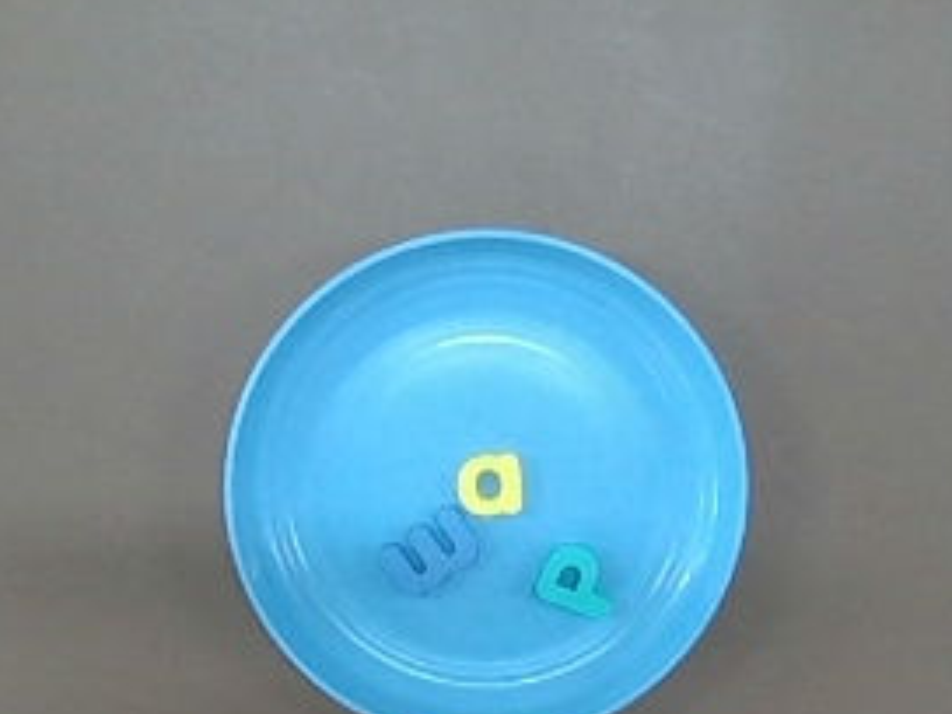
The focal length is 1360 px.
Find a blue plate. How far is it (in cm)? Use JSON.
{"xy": [474, 376], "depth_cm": 52.3}
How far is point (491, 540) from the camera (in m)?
0.53
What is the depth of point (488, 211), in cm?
51.7
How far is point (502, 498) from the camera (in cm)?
52.8
